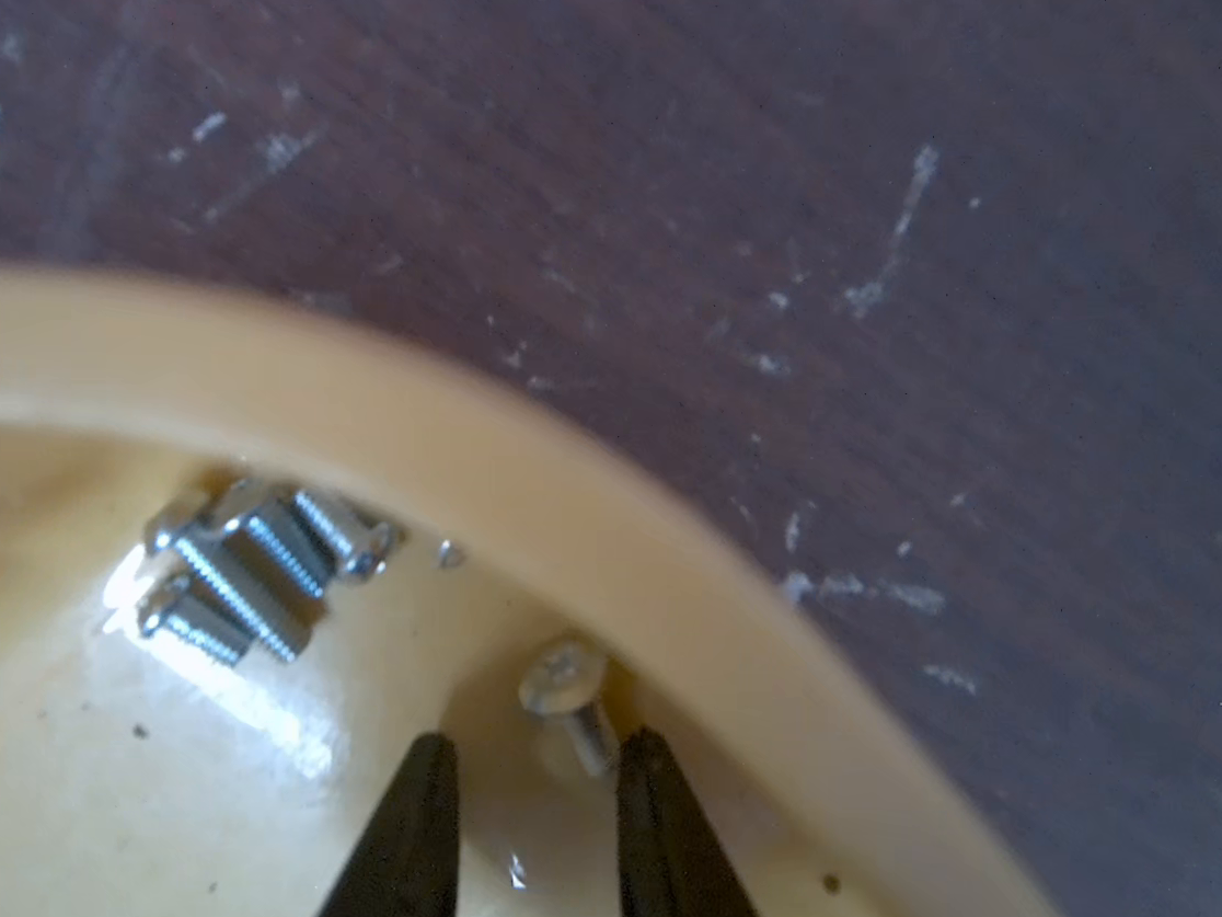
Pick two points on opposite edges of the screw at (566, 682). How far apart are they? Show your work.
Real span ≈ 1.4 cm
Endpoints: (539, 654), (615, 732)
Apparent span = √((615 − 539)² + (732 − 654)²) = 109 px
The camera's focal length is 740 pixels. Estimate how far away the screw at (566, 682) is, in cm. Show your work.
Depth = focal length × real span ÷ apparent span = 740 × 1.4 ÷ 109 = 9.5 cm
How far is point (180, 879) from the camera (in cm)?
10.0
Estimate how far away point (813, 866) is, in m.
0.101
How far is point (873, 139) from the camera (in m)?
0.091
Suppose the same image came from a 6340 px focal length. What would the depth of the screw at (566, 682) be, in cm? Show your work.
Depth = focal length × real span ÷ apparent span = 6340 × 1.4 ÷ 109 = 81.4 cm
